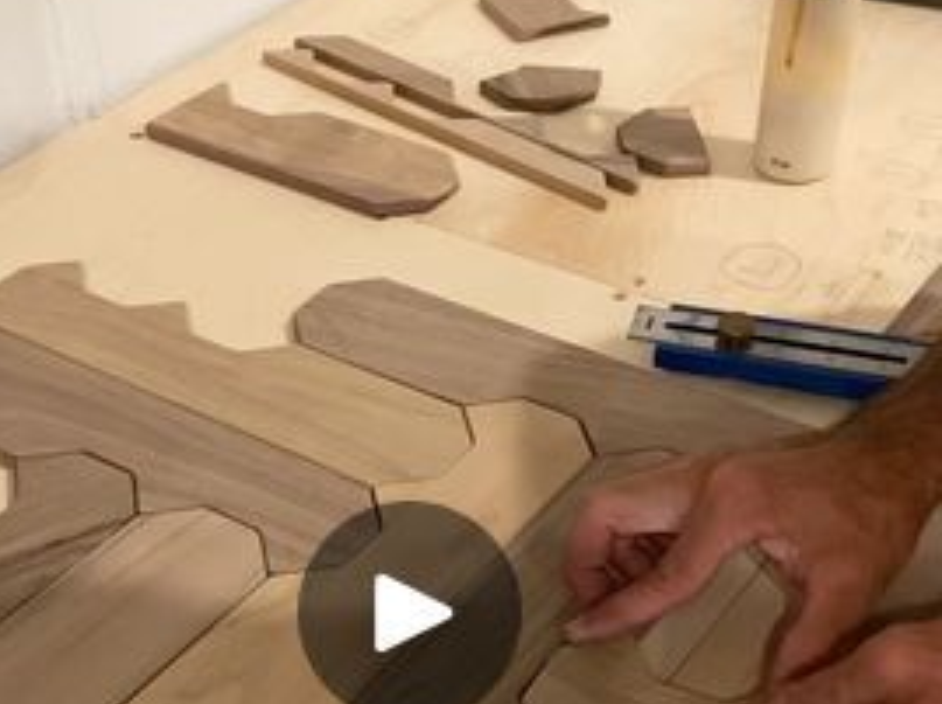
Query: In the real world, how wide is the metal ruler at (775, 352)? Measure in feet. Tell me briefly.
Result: Around 0.1 ft across.
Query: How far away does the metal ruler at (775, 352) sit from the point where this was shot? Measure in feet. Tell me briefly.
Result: Approximately 4.2 ft.
